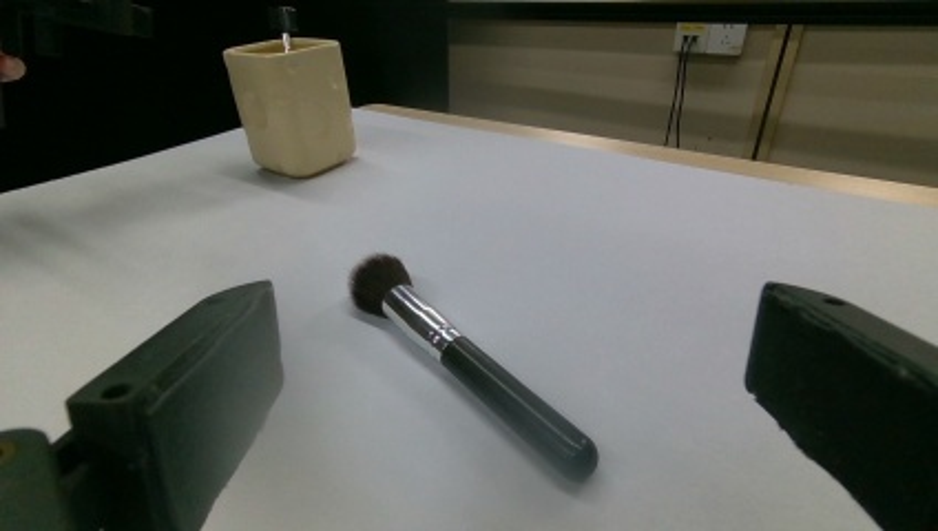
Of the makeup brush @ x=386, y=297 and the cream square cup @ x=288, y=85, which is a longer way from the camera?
The cream square cup.
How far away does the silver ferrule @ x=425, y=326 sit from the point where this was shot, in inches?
9.0in.
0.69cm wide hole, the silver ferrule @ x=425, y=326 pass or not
No.
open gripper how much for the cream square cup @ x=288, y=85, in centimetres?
9.9cm.
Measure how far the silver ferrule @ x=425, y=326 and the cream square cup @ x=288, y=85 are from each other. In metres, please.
0.277m.
